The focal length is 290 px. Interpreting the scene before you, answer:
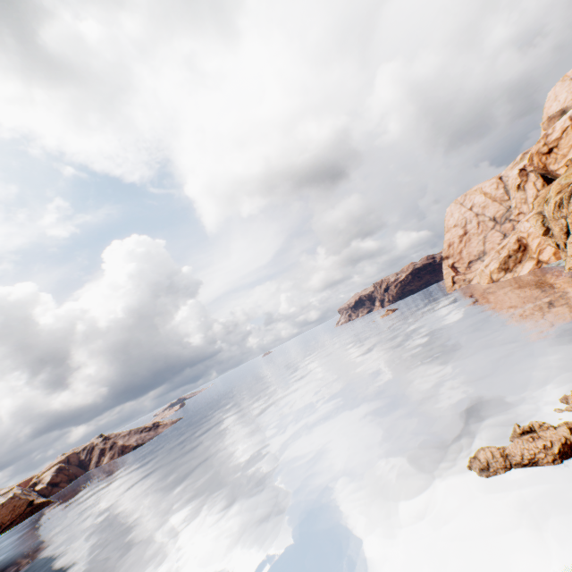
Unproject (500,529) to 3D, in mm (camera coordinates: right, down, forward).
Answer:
(9917, 11283, 13250)

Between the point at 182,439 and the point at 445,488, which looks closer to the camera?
the point at 445,488

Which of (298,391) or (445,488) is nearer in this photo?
(445,488)

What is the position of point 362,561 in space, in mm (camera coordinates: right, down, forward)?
(4047, 14604, 15148)

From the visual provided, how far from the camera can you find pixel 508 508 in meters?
14.0

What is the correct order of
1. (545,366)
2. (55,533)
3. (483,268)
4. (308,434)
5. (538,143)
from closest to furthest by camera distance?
(545,366) < (308,434) < (55,533) < (538,143) < (483,268)

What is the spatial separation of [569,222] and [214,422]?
87972mm

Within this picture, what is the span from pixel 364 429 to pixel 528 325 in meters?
24.0

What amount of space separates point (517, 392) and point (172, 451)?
70949 mm

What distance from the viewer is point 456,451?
64.3ft

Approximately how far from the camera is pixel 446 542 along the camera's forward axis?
1389 cm

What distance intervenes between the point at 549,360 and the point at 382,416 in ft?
51.3

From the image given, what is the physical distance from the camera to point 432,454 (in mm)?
20594

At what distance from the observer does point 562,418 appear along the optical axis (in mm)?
17812

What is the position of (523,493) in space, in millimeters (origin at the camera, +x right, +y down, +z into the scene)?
(11901, 10422, 14344)

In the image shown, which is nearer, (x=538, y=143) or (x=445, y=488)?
(x=445, y=488)

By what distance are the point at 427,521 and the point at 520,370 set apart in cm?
1758

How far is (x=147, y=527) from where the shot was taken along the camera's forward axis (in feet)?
108

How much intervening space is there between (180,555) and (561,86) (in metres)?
125

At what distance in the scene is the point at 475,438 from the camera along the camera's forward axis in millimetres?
19938

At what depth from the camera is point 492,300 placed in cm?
5541

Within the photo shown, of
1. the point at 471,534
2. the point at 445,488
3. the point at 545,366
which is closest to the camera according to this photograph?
the point at 471,534

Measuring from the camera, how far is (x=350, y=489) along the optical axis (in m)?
21.4
